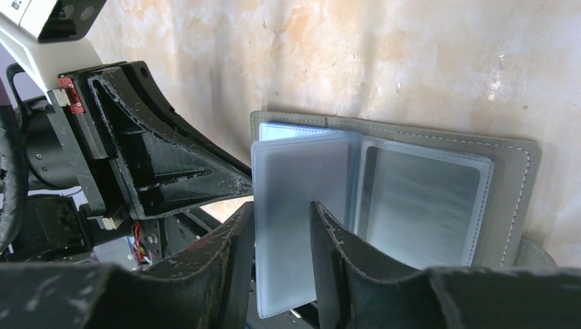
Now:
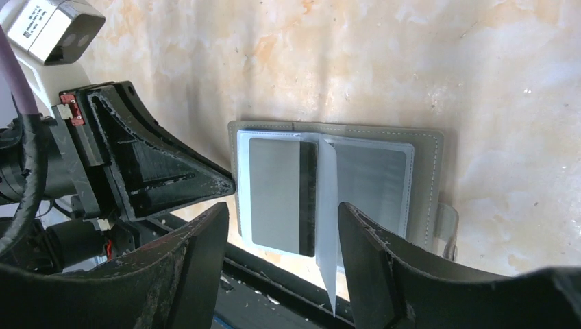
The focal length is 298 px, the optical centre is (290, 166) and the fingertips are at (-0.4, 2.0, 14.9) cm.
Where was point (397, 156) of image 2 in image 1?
[465, 173]
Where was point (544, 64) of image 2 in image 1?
out of view
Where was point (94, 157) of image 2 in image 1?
[97, 149]
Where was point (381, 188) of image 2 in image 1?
[438, 212]
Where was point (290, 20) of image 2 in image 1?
out of view
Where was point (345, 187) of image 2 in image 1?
[388, 205]
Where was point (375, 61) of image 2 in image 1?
[442, 40]
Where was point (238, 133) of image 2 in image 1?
[261, 127]
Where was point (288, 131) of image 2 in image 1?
[320, 128]
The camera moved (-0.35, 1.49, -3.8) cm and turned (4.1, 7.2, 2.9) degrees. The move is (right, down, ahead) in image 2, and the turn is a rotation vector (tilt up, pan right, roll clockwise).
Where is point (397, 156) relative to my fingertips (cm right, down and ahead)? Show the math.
In image 1: (465, 173)
Lens distortion: small
Corrected for the turn = (465, 173) rotated by (-4.1, -7.2, -2.9) degrees = (419, 186)
Shift in y = 186 - 156 = 30 px
Pixels from centre = 186 - 166 = 20 px
Depth = (focal length · move down - pixels from centre · move ahead) / shift = (298 · 1.49 - 20 · (-3.8)) / 30 = (444.02 - (-76)) / 30 = 520.02 / 30 = 17.3 cm
Right of the camera = (x - centre x) · depth / focal length = (397 - 290) · 17.3 / 298 = 6.2 cm
Down from the camera = (y - centre y) · depth / focal length = (156 - 166) · 17.3 / 298 = -0.6 cm
Offset = (right, down, depth) - fingertips = (6.2, -0.6, 17.3) - (-0.4, 2.0, 14.9) = (6.6, -2.6, 2.4) cm
Between the fingers? no
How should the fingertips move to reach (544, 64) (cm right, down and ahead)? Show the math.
In image 1: out of view, so can't triangulate
Depth ≈ 13.5 cm
Right of the camera ≈ 11.7 cm
Down from the camera ≈ -4.7 cm
Offset = (right, down, depth) - fingertips = (11.7, -4.7, 13.5) - (-0.4, 2.0, 14.9) = (12.1, -6.7, -1.4) cm
Between the fingers? no
